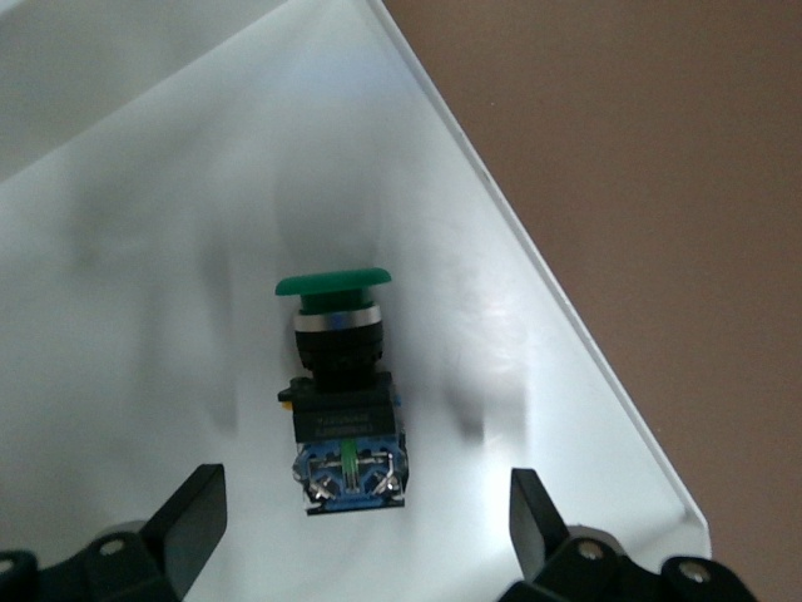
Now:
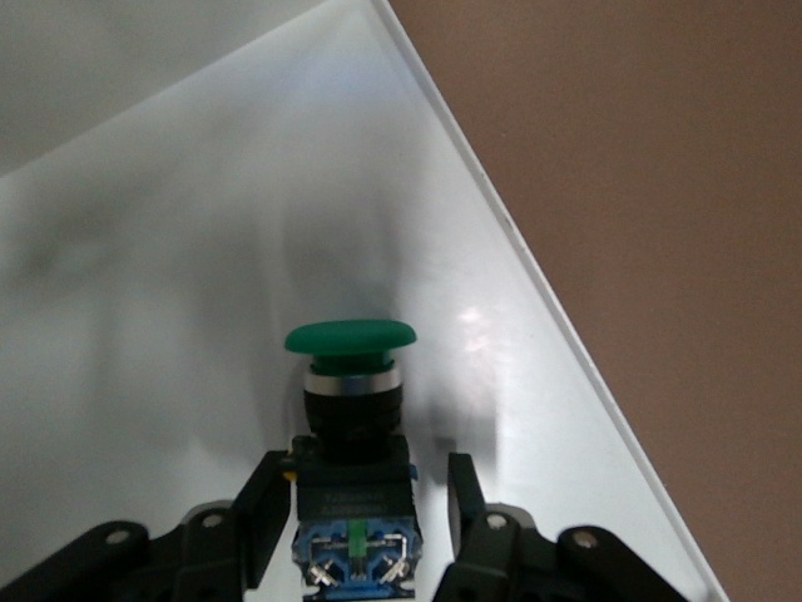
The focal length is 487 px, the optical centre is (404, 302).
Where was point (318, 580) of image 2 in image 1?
[319, 494]
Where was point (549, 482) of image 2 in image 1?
[532, 415]
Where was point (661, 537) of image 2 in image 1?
[641, 464]
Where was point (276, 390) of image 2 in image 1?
[279, 340]
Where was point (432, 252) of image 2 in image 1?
[412, 209]
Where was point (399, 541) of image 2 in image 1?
[385, 457]
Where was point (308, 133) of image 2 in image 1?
[296, 109]
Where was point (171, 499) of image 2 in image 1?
[193, 440]
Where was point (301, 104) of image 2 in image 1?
[288, 84]
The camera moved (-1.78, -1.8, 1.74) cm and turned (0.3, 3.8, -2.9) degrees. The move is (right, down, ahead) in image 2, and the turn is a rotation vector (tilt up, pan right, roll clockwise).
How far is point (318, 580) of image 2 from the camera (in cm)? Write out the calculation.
In image 1: (319, 494)
Lens distortion: small
Corrected for the turn = (319, 494) rotated by (-0.3, -3.8, 2.9) degrees = (275, 494)
Parallax in y = 494 - 580 = -86 px
Pixels from centre = 494 - 302 = 192 px
Depth = (focal length · move down - pixels from centre · move ahead) / parallax = (487 · (-1.8) - 192 · 1.74) / (-86) = (-876.6 - 334.08) / (-86) = -1210.68 / (-86) = 14.1 cm
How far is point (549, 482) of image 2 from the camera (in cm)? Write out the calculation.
In image 1: (532, 415)
Lens distortion: small
Corrected for the turn = (532, 415) rotated by (-0.3, -3.8, 2.9) degrees = (492, 421)
Parallax in y = 421 - 482 = -61 px
Pixels from centre = 421 - 302 = 119 px
Depth = (focal length · move down - pixels from centre · move ahead) / parallax = (487 · (-1.8) - 119 · 1.74) / (-61) = (-876.6 - 207.06) / (-61) = -1083.66 / (-61) = 17.8 cm
